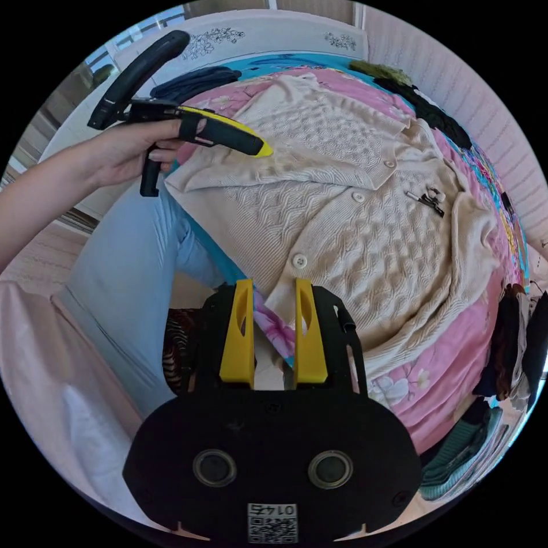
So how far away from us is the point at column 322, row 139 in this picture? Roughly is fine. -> 20 centimetres
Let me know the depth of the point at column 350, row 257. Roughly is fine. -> 16 centimetres
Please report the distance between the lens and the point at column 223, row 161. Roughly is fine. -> 21 centimetres
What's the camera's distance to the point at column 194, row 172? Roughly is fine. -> 22 centimetres
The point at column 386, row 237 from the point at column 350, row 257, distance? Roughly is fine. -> 6 centimetres
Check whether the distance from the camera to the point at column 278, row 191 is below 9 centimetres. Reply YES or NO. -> NO
